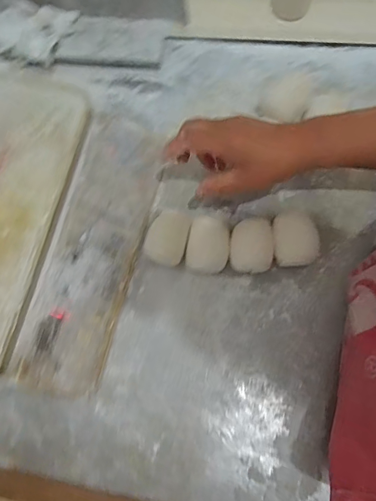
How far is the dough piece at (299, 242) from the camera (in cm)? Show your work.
Edges: (296, 211), (296, 266)
Physical size ≈ 6.5 cm
Apparent size = 266 - 211 = 55 px
Focal length ≈ 400 px
Distance = focal length × physical size / apparent size = 400 × 6.5 / 55 = 47.3 cm
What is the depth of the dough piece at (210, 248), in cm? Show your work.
Edges: (207, 215), (207, 274)
Physical size ≈ 6.9 cm
Apparent size = 274 - 215 = 59 px
Distance = focal length × physical size / apparent size = 400 × 6.9 / 59 = 46.8 cm
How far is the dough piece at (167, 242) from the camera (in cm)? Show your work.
Edges: (173, 210), (159, 264)
Physical size ≈ 6.7 cm
Apparent size = √((173 - 159)² + (264 - 210)²) = 56 px
Distance = focal length × physical size / apparent size = 400 × 6.7 / 56 = 47.9 cm
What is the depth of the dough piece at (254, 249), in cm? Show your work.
Edges: (251, 218), (251, 274)
Physical size ≈ 6.6 cm
Apparent size = 274 - 218 = 56 px
Distance = focal length × physical size / apparent size = 400 × 6.6 / 56 = 47.1 cm
